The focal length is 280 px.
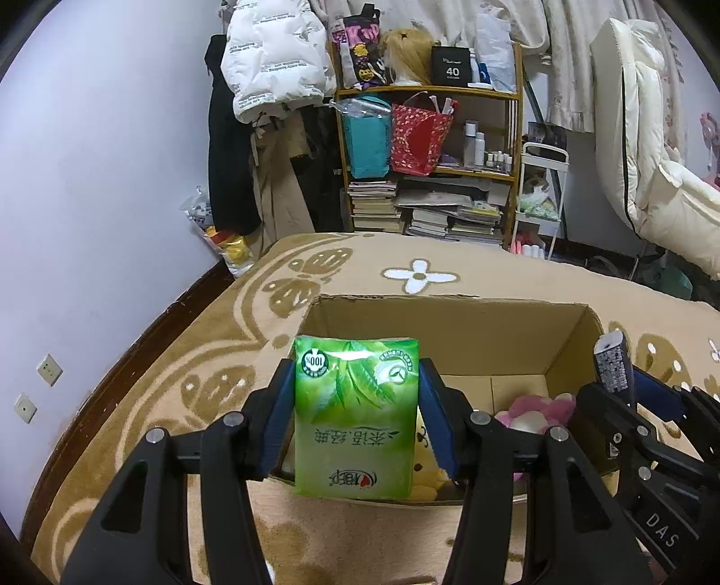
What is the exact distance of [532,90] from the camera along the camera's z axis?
0.772 m

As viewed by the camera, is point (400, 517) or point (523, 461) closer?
point (523, 461)

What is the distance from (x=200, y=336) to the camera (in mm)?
372

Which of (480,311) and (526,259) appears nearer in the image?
(480,311)

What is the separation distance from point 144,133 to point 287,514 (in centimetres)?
121.8

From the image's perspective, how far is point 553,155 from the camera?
72.3cm

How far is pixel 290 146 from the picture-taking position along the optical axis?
0.955 metres

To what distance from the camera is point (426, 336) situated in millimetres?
235

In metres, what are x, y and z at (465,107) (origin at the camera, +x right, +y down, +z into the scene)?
(0.461, -0.779, 0.904)

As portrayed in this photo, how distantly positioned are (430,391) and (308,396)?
48mm

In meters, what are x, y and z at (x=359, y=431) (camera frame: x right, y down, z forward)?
(0.001, 0.055, 0.102)

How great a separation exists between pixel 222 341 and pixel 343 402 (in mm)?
318

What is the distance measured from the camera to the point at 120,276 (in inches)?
30.17

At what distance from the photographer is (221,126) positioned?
788 millimetres

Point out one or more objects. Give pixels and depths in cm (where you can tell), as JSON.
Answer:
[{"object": "pink plush", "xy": [536, 412], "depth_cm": 16.9}, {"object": "white padded chair", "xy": [648, 158]}, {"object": "beige patterned rug", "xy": [419, 275], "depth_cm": 42.6}, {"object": "open cardboard box", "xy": [450, 324], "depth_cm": 22.1}, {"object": "green tissue pack", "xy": [356, 414], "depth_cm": 10.4}, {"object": "wooden shelf", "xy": [429, 88], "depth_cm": 76.1}]

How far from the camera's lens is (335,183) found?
112.4cm

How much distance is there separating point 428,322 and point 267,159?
37.86 inches
